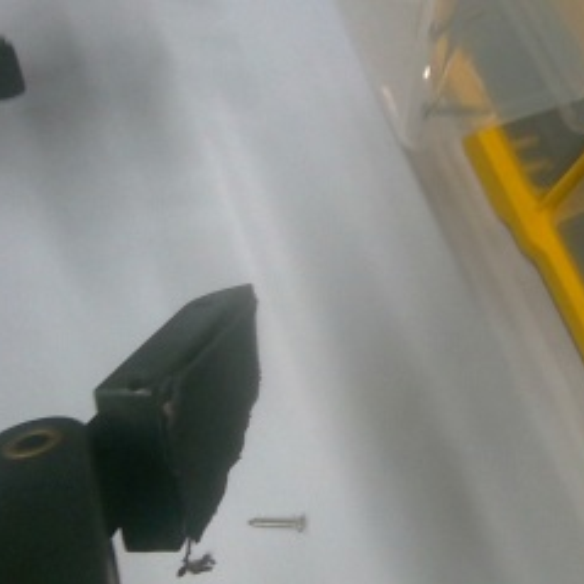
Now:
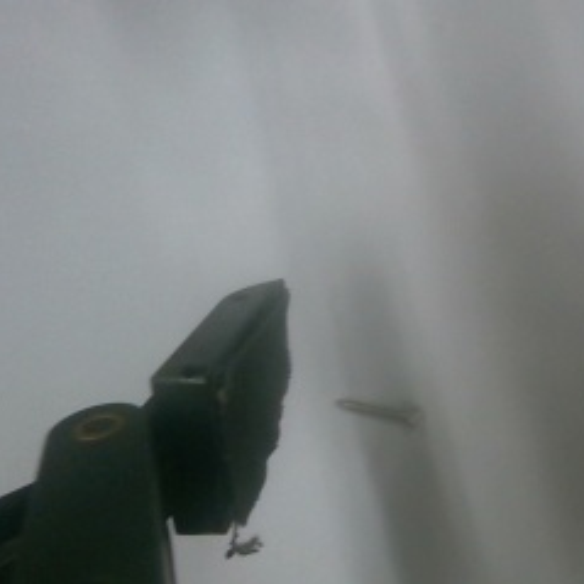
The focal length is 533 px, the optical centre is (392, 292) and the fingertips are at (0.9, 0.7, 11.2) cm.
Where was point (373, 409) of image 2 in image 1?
[273, 523]
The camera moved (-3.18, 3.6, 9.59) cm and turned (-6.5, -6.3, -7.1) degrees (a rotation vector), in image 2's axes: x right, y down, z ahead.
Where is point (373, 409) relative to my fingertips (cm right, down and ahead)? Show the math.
In image 1: (273, 523)
Lens distortion: small
Without the rotation = (273, 523) rotated by (6.5, 6.3, 7.1) degrees = (314, 439)
Shift in x = 314 - 373 = -59 px
Pixels from centre = 314 - 392 = -78 px
Depth = (focal length · move right - pixels from centre · move ahead) / shift = (533 · (-3.18) - (-78) · 9.59) / (-59) = (-1694.94 - (-748.02)) / (-59) = -946.92 / (-59) = 16.0 cm
Right of the camera = (x - centre x) · depth / focal length = (373 - 392) · 16.0 / 533 = -0.6 cm
Down from the camera = (y - centre y) · depth / focal length = (409 - 292) · 16.0 / 533 = 3.5 cm
From the fingertips = (right, down, depth) - fingertips = (-0.6, 3.5, 16.0) - (0.9, 0.7, 11.2) = (-1.5, 2.8, 4.8) cm
If I closed now, would that point be between the fingertips? no
